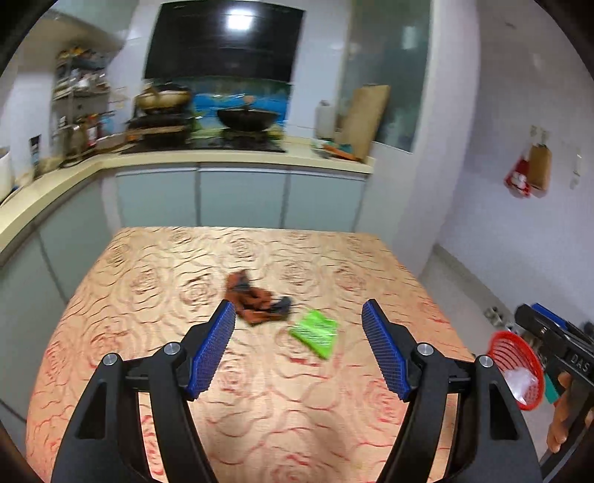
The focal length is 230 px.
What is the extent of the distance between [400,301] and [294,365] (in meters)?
0.228

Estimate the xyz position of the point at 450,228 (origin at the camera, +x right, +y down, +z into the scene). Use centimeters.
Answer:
(153.0, -18.5, 190.0)

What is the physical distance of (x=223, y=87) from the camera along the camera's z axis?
3.399ft

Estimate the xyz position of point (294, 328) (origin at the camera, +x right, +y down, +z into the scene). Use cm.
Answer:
(-0.2, 10.4, 27.8)

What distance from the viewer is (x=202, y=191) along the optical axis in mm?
821

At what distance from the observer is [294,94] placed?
3.838 ft

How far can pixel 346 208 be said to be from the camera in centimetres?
106.1

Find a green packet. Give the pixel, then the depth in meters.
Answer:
(316,331), 0.264 meters

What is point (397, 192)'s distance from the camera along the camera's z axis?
0.833m

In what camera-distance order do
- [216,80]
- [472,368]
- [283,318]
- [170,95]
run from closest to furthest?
[472,368] < [283,318] < [170,95] < [216,80]

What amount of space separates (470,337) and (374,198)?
1158 mm

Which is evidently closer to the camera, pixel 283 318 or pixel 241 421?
pixel 241 421

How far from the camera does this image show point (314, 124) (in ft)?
4.286

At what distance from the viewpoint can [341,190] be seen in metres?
1.000

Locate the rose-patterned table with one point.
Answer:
(260, 409)

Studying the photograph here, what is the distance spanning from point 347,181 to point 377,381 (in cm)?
88.7

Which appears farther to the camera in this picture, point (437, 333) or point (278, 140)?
point (278, 140)

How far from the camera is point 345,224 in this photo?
1.107 m

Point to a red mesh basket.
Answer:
(518, 368)

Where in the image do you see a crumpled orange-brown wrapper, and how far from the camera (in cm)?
(254, 300), 27.6 cm

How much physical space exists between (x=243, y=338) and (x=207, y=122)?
128.8 centimetres
